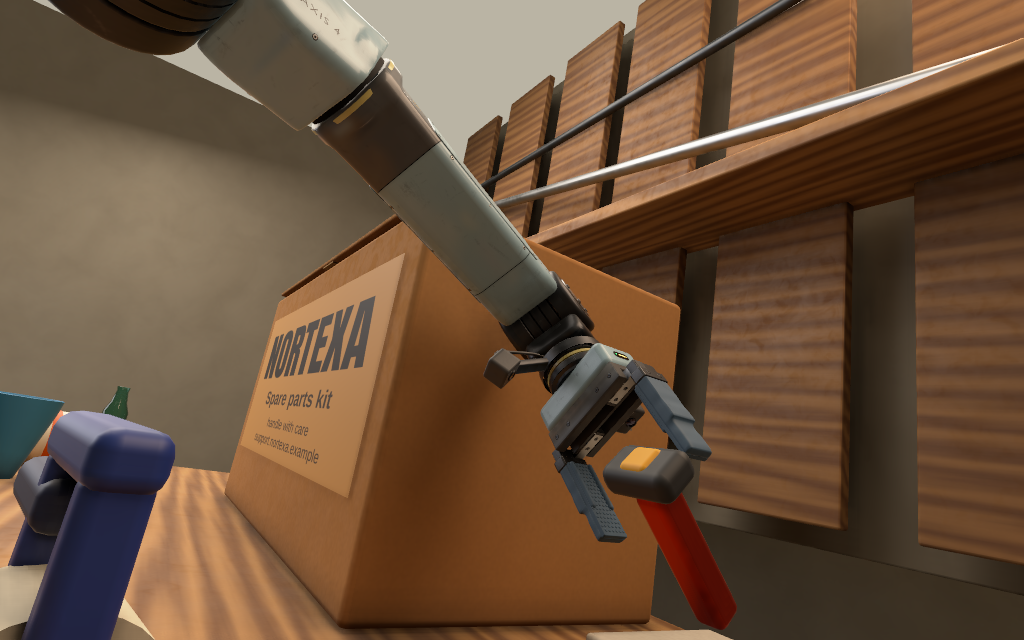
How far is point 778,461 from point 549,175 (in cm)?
157.3

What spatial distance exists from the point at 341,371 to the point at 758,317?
1.050 m

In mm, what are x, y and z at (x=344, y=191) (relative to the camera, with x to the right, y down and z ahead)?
(-1070, -821, 3500)

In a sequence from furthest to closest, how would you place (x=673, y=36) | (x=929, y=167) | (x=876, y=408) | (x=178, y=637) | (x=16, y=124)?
(x=16, y=124) → (x=673, y=36) → (x=876, y=408) → (x=929, y=167) → (x=178, y=637)

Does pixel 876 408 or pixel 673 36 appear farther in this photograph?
pixel 673 36

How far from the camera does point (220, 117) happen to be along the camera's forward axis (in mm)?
3137

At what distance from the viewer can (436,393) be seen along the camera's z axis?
1.981 ft

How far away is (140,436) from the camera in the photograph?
0.739ft

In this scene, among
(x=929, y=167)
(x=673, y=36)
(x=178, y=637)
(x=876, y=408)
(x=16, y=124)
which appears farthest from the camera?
(x=16, y=124)

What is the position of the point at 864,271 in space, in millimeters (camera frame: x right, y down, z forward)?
(828, -114, 1287)

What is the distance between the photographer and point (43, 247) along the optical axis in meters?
2.631

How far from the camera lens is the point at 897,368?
1.174 metres

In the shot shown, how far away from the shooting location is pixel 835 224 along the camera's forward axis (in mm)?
1264

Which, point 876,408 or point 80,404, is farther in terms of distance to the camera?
point 80,404

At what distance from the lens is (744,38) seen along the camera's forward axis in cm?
166.5

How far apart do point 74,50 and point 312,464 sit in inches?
127.74

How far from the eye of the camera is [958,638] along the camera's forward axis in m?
1.657

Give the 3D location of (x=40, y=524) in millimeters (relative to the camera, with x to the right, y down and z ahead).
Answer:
(-228, 99, 265)

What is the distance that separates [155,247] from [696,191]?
2803mm

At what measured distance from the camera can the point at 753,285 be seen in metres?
1.398

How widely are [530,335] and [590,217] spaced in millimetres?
1112

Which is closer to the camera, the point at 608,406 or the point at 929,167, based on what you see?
the point at 608,406

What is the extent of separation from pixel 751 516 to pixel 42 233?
3.251 m
